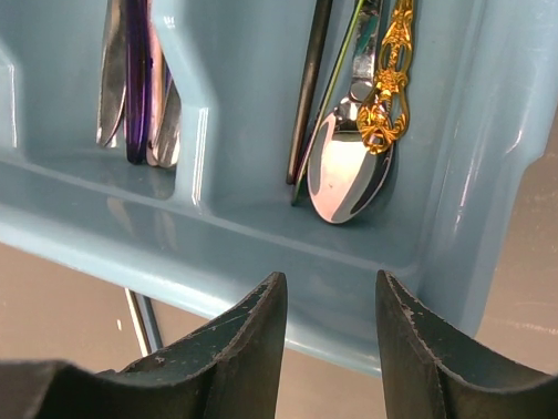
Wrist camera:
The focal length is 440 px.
Query: Does the ray from the fingers go within 4.6 cm of the purple knife near (137, 52)?
Result: Nope.
Query: Check whether the gold ornate handle near (388, 87) sits less than 16 cm away from the jaw tips.
Result: Yep.
Query: How far in front of the end effector tip, along its axis, is the silver spoon near (340, 181)?
Result: 7.1 cm.
Query: Left of the end effector or right of it, where's the teal tray near (243, 236)?
Result: Left.
Query: Tell me whether the jaws would still fall short of the purple knife near (137, 52) once pushed 7 cm along their axis.
Result: Yep.
Query: Give the depth of the teal tray near (243, 236) relative to the camera.
Result: 20.0 cm.
Query: gripper axis vs the silver spoon near (340, 181): inside 1 cm?
Result: Nope.
